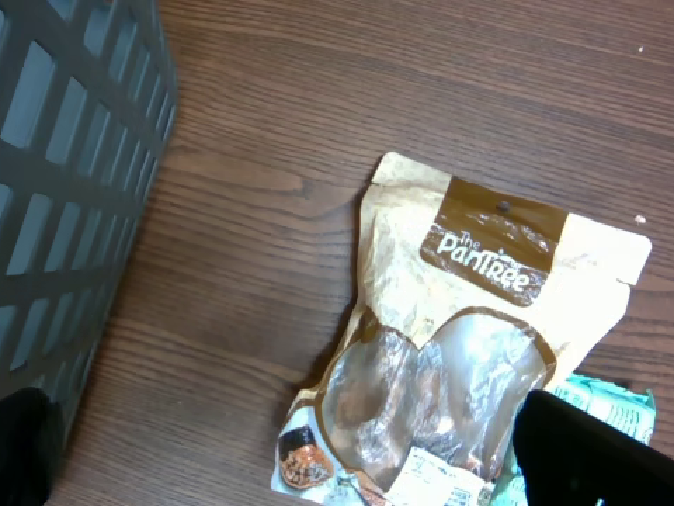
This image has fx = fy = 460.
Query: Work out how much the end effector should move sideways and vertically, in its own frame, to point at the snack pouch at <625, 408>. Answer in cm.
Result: 20.6 cm to the right, 12.4 cm down
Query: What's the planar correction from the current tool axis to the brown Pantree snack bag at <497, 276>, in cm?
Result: 13.0 cm to the right, 5.4 cm down
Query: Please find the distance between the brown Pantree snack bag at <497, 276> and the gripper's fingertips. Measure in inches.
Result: 8.4 in
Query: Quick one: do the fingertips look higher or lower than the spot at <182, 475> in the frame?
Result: higher
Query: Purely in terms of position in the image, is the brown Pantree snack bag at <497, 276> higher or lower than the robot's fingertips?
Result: higher
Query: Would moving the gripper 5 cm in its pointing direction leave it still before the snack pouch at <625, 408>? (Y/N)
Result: Y
